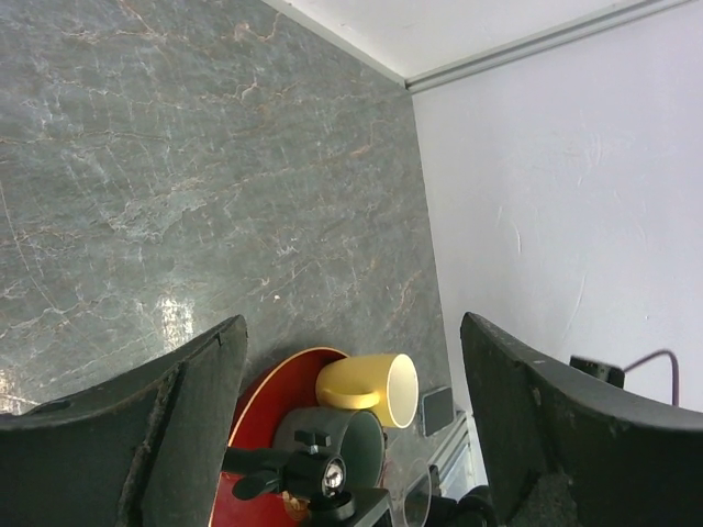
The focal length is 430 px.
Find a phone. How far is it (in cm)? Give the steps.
Location: (435, 403)
Opposite edges: (435, 390), (439, 429)
Size in pixels = sqrt((439 - 435)**2 + (429 - 390)**2) = 39 px
True size ~ 7.7 cm
Depth = focal length * true size / size in pixels = 430 * 7.7 / 39 = 84.9 cm
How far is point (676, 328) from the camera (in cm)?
74.5
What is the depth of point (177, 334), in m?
0.36
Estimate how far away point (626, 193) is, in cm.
75.9
